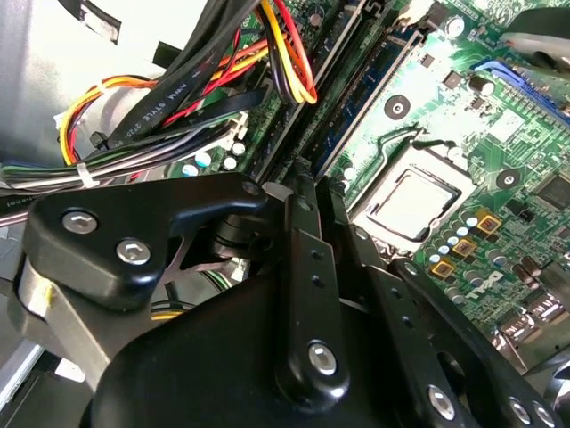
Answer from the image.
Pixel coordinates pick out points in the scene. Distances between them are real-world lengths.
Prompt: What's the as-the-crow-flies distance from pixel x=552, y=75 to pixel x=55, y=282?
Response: Looks like 15 centimeters.

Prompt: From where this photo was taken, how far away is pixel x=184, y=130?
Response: Roughly 12 centimeters from the viewpoint.

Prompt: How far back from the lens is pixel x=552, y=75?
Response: Estimated at 12 centimeters.

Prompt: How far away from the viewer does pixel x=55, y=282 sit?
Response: I'd estimate 7 centimeters.

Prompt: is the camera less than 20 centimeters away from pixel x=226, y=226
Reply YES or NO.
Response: YES

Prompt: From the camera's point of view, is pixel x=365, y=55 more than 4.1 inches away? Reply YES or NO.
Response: YES

